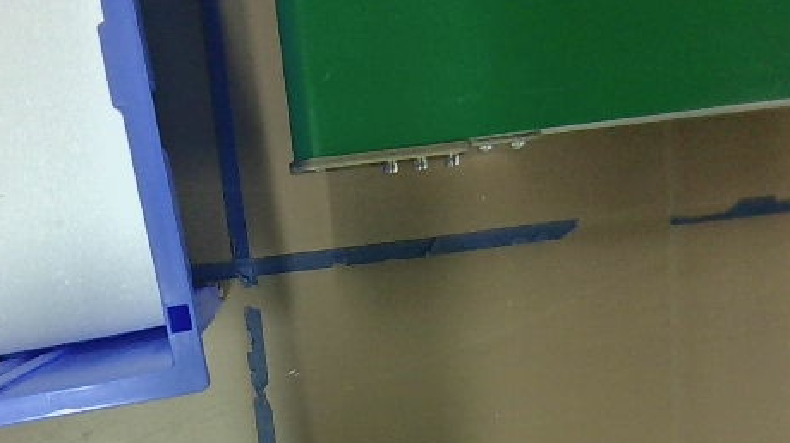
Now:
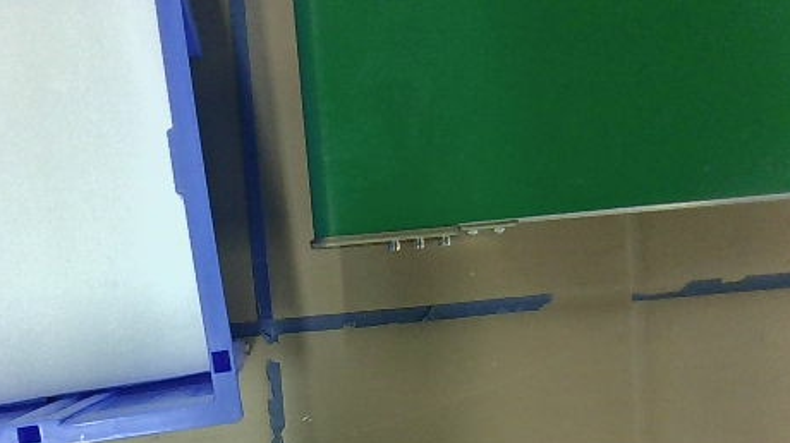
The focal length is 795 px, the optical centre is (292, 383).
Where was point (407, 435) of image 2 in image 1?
[409, 388]
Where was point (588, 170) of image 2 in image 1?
[626, 66]
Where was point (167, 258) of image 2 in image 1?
[119, 189]
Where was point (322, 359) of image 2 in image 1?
[308, 304]
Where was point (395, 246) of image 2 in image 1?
[392, 167]
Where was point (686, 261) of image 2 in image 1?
[734, 177]
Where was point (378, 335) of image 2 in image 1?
[374, 274]
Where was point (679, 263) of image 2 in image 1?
[725, 179]
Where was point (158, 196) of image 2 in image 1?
[104, 113]
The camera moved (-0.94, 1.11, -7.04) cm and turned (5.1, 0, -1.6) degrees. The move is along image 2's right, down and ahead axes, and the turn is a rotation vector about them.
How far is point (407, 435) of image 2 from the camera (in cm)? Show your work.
Same point in image 1: (409, 388)
Lens distortion: small
With the camera's turn undone = (409, 388) rotated by (-5.1, 0, 1.6) degrees = (408, 462)
Shift in y = 462 - 435 = 27 px
Pixels from centre = 462 - 383 = 79 px
Depth = (focal length · move down - pixels from centre · move ahead) / shift = (795 · 1.11 - 79 · (-7.04)) / 27 = (882.45 - (-556.16)) / 27 = 1438.61 / 27 = 53.3 cm
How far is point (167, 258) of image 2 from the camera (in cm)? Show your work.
Same point in image 1: (119, 189)
Lens distortion: small
With the camera's turn undone = (119, 189) rotated by (-5.1, 0, 1.6) degrees = (126, 258)
Shift in x = 126 - 167 = -41 px
Pixels from centre = 126 - 292 = -166 px
Depth = (focal length · move right - pixels from centre · move ahead) / shift = (795 · (-0.94) - (-166) · (-7.04)) / (-41) = (-747.3 - 1168.64) / (-41) = -1915.94 / (-41) = 46.7 cm
